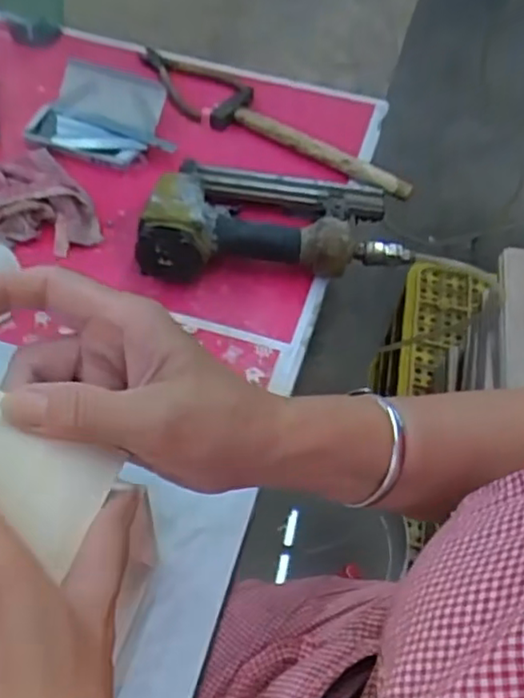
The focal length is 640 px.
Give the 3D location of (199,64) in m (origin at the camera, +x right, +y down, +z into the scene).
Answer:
(-0.080, -0.360, 0.861)

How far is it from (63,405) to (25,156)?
538mm

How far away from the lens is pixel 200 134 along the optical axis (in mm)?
776

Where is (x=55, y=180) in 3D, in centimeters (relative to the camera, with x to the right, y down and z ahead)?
(-21.3, -17.2, 68.2)

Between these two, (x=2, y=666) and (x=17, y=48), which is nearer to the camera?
(x=2, y=666)

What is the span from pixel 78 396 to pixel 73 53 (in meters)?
0.779

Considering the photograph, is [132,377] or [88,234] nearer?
[132,377]

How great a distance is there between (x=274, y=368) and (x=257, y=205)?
0.647ft

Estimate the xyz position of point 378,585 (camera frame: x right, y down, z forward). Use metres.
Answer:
(0.099, 0.203, 0.533)

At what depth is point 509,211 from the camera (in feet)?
5.519

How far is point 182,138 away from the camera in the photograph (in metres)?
0.741

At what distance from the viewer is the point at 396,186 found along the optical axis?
0.708 metres

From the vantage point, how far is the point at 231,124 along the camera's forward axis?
30.34 inches

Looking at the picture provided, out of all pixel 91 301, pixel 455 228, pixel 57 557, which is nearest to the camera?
pixel 57 557

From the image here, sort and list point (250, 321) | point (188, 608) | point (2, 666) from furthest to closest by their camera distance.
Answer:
point (250, 321)
point (188, 608)
point (2, 666)

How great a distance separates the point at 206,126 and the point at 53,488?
2.038 ft

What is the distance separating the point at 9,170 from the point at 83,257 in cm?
13.1

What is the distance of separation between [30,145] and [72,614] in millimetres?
631

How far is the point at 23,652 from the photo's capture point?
0.610 feet

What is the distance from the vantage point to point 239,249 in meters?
0.608

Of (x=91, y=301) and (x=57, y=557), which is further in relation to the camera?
(x=91, y=301)

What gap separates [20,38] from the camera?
0.878 m

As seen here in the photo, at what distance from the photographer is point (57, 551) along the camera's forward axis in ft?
0.813
